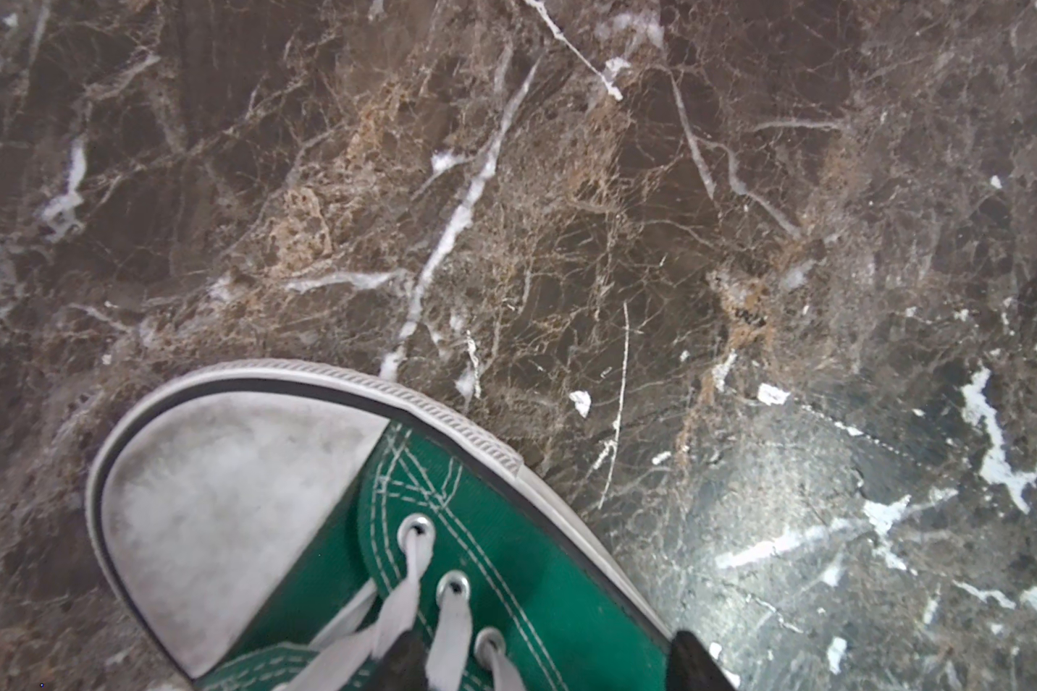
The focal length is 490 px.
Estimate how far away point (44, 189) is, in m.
0.154
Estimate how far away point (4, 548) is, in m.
0.146
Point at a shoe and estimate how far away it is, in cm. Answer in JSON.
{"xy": [303, 503], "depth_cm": 11.7}
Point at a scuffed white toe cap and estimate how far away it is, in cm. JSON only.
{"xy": [226, 485], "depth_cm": 11.5}
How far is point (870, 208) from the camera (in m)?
0.182
